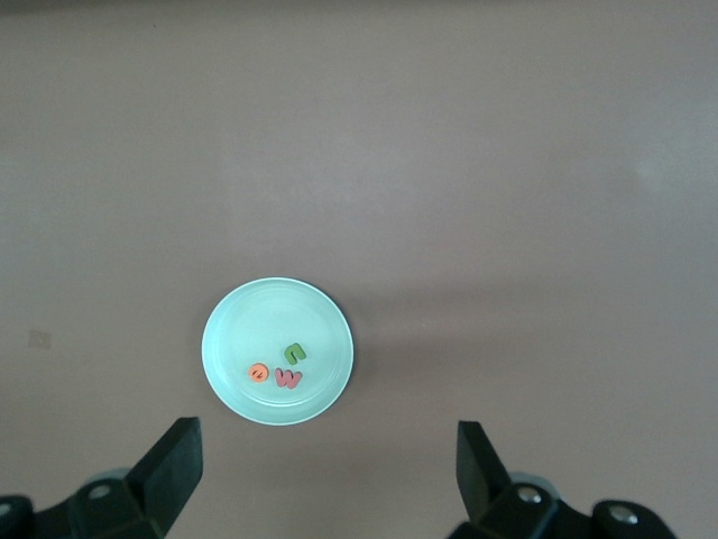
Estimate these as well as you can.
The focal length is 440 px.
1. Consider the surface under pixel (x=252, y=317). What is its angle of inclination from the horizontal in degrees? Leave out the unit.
2
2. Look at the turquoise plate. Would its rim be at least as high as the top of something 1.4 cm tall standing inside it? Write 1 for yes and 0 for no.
1
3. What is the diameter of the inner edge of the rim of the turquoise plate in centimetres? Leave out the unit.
18.5
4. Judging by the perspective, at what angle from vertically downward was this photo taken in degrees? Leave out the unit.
5
